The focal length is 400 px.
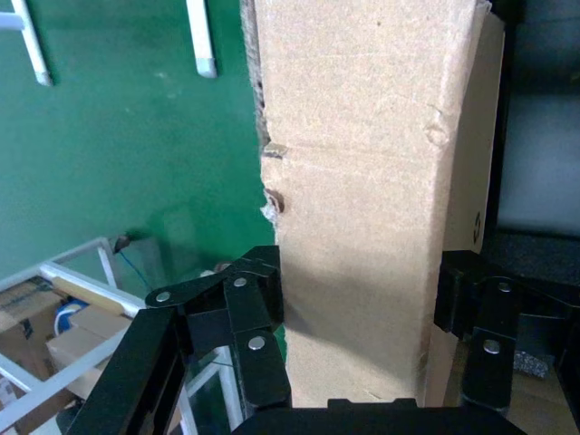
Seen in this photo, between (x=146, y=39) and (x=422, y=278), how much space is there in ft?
5.553

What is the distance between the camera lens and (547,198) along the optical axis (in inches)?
12.95

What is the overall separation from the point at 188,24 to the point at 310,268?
1.481 meters

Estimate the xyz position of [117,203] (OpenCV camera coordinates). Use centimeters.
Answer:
(-94.1, -7.6, 223.0)

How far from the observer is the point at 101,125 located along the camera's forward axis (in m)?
1.965

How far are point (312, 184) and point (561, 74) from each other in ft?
0.913

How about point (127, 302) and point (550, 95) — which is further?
point (127, 302)

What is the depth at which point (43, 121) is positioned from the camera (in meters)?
2.256

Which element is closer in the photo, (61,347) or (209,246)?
(61,347)

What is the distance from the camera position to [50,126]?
7.357 ft

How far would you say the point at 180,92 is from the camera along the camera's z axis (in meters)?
1.573

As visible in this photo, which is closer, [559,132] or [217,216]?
[559,132]

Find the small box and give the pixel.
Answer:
[360, 136]

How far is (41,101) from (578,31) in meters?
2.479

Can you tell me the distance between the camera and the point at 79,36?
1758 millimetres

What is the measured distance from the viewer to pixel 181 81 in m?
1.538

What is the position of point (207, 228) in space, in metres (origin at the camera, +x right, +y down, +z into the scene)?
(-0.380, 0.054, 1.880)

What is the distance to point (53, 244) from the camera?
299.2 cm
